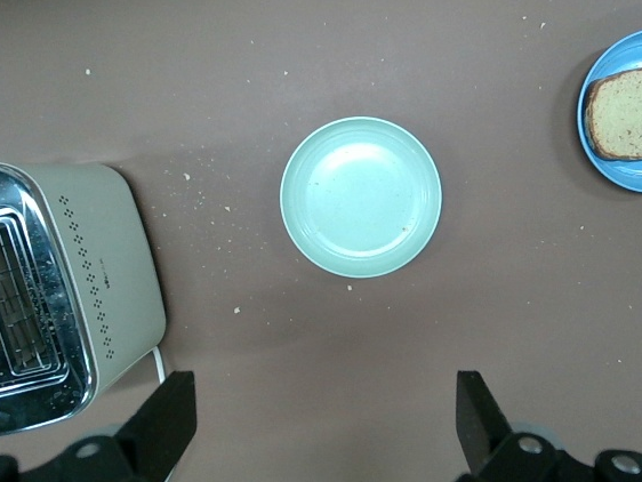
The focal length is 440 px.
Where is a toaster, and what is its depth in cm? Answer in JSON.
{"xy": [75, 307], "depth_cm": 39.8}
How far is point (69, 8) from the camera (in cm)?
53.5
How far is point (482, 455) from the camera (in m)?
0.117
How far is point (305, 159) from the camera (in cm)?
54.4
